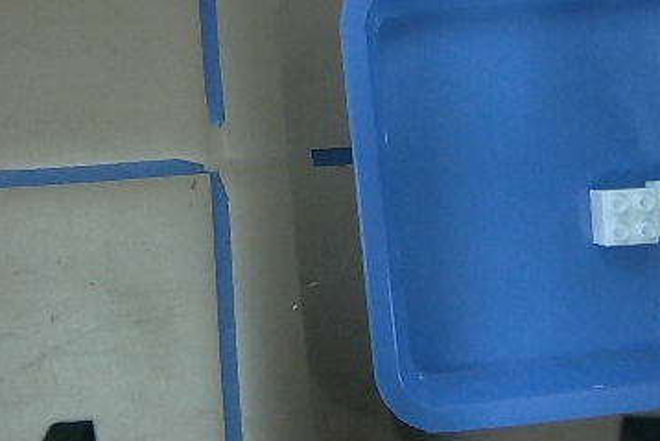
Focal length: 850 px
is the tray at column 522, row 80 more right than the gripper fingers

yes

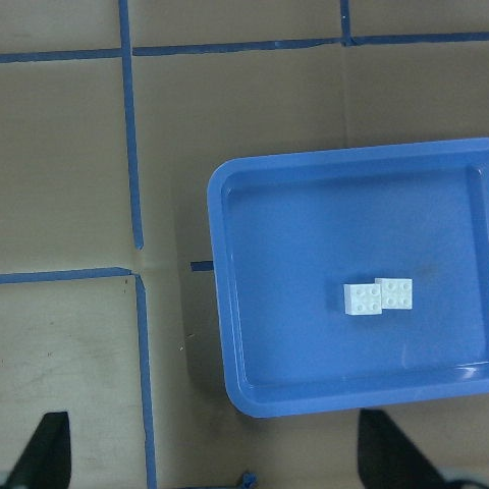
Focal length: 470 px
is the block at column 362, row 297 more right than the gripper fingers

yes

